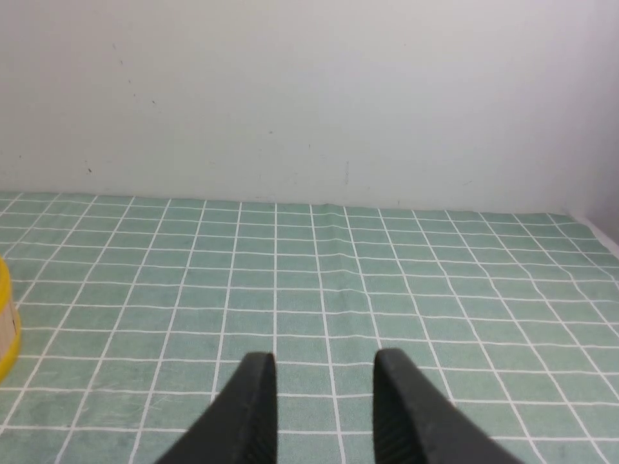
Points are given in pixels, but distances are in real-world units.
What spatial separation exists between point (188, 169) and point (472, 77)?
381 mm

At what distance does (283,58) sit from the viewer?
0.711m

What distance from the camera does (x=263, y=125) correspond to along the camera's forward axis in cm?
75.1

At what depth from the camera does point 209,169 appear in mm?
778

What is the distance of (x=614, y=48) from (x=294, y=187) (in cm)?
42.8

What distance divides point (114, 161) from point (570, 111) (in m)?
0.593

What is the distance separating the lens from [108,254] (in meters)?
0.650

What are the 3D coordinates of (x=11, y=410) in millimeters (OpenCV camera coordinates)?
(-220, 132, 429)

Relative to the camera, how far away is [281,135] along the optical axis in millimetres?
759

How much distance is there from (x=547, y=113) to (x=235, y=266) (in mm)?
444

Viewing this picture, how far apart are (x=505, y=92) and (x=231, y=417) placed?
2.406ft

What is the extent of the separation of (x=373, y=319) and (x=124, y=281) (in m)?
0.257

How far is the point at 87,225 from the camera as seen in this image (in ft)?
2.332

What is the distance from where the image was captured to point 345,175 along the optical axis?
0.790 metres

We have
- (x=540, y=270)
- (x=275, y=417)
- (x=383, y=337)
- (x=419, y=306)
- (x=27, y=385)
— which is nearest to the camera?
(x=275, y=417)

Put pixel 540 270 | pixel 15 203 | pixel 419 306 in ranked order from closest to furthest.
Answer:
pixel 419 306
pixel 540 270
pixel 15 203

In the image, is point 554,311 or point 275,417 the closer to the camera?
point 275,417

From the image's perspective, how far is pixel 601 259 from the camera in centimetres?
71.7

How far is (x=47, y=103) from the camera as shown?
0.727 m

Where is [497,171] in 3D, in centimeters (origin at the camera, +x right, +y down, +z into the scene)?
(25.3, -8.2, 79.6)

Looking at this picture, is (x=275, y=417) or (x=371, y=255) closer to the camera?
(x=275, y=417)

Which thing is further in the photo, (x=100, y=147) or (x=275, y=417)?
(x=100, y=147)

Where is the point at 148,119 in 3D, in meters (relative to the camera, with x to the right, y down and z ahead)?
(-0.204, -0.142, 0.741)
